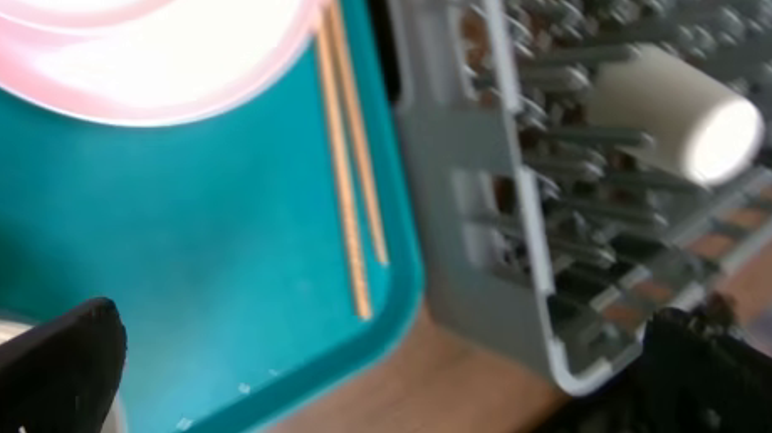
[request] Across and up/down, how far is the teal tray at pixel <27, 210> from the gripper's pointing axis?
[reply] 0.158 m to the left, 0.063 m down
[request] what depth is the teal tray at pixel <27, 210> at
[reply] ~0.240 m
